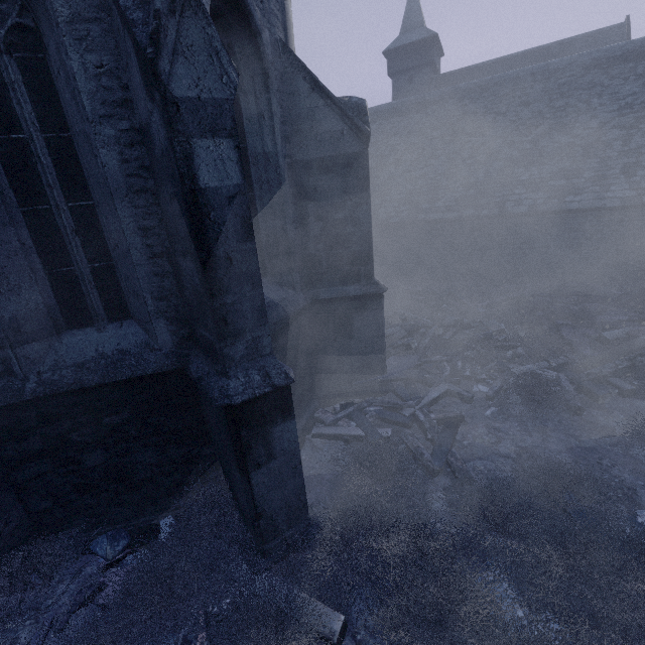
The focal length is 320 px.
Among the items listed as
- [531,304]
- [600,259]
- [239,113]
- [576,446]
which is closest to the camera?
[239,113]

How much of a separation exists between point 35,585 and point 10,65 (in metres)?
5.25

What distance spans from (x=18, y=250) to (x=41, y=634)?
374 cm

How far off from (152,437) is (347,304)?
3693 mm

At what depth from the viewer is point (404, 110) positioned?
59.4 ft

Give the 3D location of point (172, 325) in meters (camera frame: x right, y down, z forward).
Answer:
(-1.66, 0.03, 3.58)

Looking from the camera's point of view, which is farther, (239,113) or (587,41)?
(587,41)

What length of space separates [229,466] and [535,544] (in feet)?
11.1

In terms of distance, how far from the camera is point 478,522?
3.79 m

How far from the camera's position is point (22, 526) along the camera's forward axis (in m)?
3.60

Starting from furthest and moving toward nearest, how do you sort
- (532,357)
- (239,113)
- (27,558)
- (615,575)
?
(532,357) > (239,113) > (27,558) > (615,575)

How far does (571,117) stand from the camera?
1320cm

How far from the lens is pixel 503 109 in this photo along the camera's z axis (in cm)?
1501

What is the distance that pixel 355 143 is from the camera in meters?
5.19

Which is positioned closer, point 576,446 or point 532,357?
point 576,446

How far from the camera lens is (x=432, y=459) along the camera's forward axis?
4.77m

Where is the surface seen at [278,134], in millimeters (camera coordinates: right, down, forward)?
(-649, -2784, 4777)

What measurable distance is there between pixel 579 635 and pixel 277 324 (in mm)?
4281

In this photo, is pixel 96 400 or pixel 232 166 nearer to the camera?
pixel 232 166

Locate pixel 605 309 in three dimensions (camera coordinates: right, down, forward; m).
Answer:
(7.64, -0.34, 8.71)

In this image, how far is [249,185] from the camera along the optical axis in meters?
4.86

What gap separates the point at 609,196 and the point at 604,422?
9964 millimetres

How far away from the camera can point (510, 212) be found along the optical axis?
12344mm
